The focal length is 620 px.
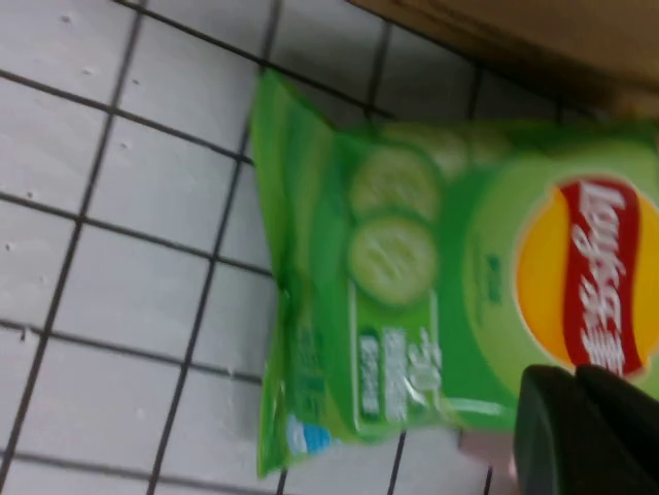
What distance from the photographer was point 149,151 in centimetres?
23.8

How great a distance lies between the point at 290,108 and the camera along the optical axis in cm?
22.5

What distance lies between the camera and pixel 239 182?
25.1 cm

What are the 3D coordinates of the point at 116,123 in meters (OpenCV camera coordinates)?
(-0.078, -0.050, 0.235)

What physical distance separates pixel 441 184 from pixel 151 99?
0.381 ft

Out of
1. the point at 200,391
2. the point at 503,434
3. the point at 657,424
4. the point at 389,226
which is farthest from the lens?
the point at 503,434

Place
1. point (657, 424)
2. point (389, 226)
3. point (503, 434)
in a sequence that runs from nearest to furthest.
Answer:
point (657, 424), point (389, 226), point (503, 434)

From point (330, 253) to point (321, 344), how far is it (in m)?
0.032

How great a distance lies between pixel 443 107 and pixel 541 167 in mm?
88

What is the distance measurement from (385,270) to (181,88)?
112mm

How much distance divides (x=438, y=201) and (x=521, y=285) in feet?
0.132

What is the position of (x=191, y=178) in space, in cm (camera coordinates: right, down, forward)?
(-5.3, -3.0, 24.3)

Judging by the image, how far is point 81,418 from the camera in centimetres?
22.1

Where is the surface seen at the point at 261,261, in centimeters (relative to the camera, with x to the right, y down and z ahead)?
(-2.6, 0.2, 25.1)

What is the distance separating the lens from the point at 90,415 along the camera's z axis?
22.2cm

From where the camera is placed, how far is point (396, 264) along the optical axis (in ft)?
0.675

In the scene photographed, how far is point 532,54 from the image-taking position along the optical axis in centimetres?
28.3

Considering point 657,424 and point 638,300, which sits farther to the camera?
point 638,300

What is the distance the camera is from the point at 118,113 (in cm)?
23.5

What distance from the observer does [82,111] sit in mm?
231

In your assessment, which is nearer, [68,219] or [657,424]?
[657,424]

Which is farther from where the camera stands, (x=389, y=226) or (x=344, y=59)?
(x=344, y=59)

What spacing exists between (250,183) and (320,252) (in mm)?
57
